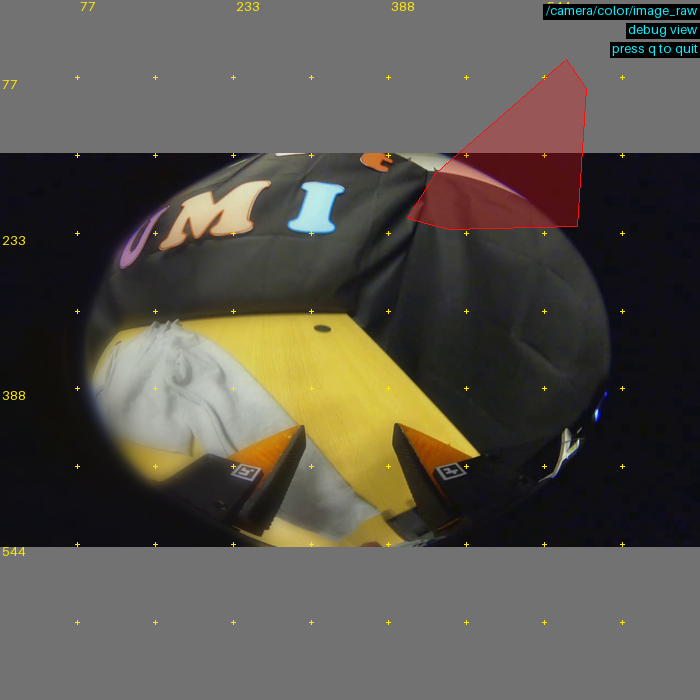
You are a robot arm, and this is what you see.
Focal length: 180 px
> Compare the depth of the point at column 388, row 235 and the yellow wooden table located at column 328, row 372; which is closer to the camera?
yellow wooden table located at column 328, row 372
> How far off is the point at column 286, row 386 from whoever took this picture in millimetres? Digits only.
309
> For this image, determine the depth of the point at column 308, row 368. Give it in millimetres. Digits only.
367
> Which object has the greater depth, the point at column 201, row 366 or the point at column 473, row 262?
point at column 473, row 262
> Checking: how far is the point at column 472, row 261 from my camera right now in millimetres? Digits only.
438
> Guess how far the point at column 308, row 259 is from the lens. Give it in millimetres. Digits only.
509
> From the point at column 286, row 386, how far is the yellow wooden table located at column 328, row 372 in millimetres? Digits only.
97
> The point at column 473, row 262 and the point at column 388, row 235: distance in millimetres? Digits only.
360
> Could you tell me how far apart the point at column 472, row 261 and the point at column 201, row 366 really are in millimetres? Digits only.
869
